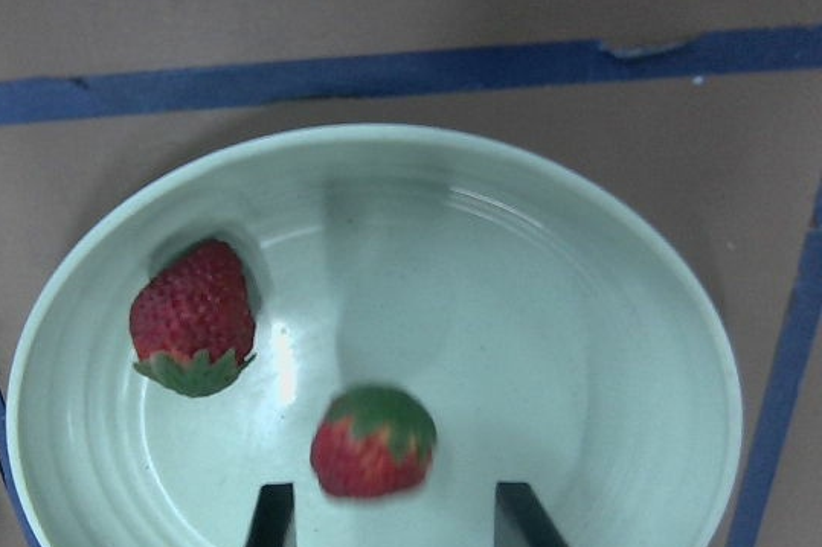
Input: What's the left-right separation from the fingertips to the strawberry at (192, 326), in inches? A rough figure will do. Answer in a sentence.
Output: The left/right gap between the gripper fingers and the strawberry at (192, 326) measures 2 inches left.
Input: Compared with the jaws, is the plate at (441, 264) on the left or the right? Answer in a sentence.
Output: With respect to the fingers, the plate at (441, 264) is located on the right.
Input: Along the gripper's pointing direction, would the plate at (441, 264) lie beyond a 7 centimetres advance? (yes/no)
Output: no
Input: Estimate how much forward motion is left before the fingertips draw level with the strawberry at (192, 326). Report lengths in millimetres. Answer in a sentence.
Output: The fingertips would draw level with the strawberry at (192, 326) after a forward move of 14 millimetres.
